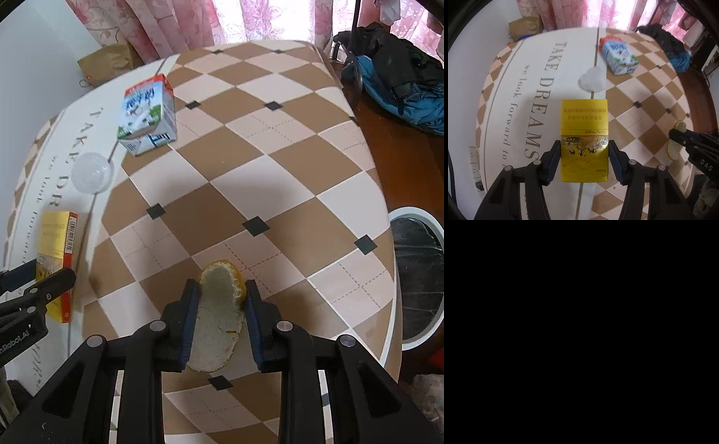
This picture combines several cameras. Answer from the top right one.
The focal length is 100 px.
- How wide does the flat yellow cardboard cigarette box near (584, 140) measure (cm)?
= 5.1
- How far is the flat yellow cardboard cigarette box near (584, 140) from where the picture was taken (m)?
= 0.107
